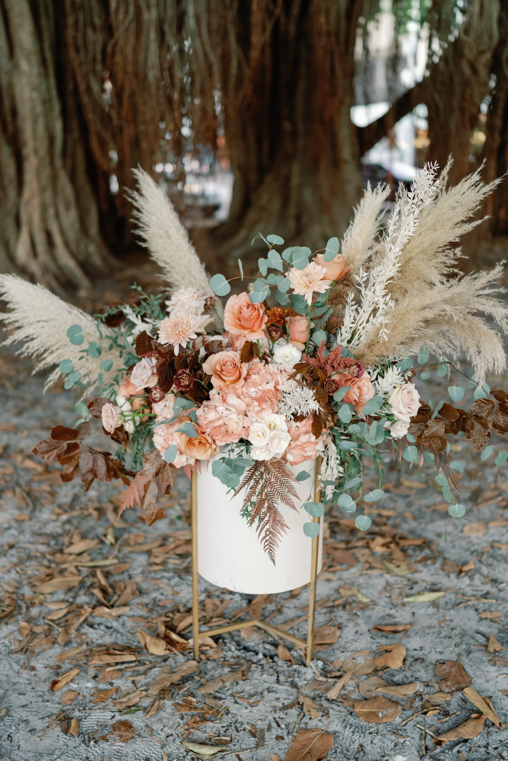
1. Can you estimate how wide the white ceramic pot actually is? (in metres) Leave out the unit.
0.3
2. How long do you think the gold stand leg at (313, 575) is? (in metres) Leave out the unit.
0.5
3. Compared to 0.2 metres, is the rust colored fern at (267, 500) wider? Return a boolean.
False
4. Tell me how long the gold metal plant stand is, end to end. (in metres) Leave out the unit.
0.5
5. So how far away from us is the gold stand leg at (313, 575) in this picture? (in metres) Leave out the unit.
2.2
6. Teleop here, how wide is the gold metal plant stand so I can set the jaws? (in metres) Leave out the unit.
0.3
